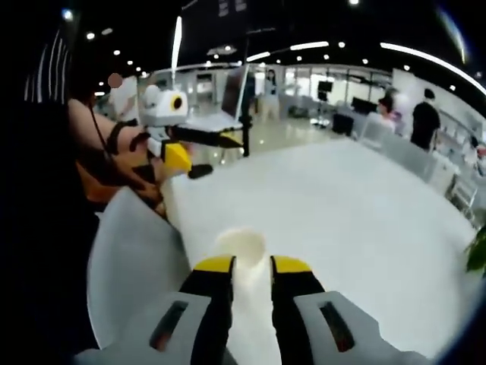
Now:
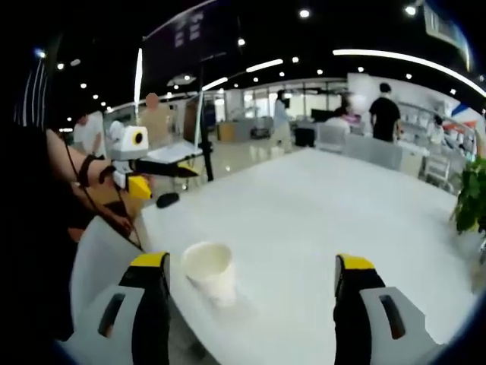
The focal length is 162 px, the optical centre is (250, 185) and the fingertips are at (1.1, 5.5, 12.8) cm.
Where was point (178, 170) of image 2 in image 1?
[219, 140]
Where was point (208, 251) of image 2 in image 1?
[244, 237]
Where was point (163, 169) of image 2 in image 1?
[204, 137]
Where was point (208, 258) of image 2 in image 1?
[243, 244]
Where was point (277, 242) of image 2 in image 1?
[307, 234]
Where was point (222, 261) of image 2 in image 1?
[257, 250]
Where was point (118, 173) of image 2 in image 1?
[153, 140]
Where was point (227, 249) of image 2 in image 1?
[262, 238]
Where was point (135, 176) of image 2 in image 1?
[173, 144]
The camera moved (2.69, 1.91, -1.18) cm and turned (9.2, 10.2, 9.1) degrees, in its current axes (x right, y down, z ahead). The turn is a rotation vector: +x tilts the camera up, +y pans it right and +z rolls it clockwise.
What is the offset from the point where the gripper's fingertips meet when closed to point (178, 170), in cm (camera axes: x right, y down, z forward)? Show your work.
In image 1: (219, 140)
Lens distortion: small
Corrected for the turn = (219, 140) rotated by (-9.2, -10.2, -9.1) degrees = (184, 173)
Disparity in x = 184 - 178 = 6 px, too small to triangulate
Estimated depth ≈ 29.4 cm
Right of the camera ≈ -14.3 cm
Down from the camera ≈ -2.9 cm
Offset = (right, down, depth) - fingertips = (-14.3, -2.9, 29.4) - (1.1, 5.5, 12.8) = (-15.4, -8.4, 16.6) cm
Would closing now pinch that exact spot? no
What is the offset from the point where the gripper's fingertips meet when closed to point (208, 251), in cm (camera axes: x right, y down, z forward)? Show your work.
In image 1: (244, 237)
Lens distortion: too large to triangulate
Estimated depth ≈ 22.2 cm
Right of the camera ≈ -6.4 cm
Down from the camera ≈ 9.8 cm
Offset = (right, down, depth) - fingertips = (-6.4, 9.8, 22.2) - (1.1, 5.5, 12.8) = (-7.5, 4.3, 9.4) cm
Would closing now pinch that exact spot? no
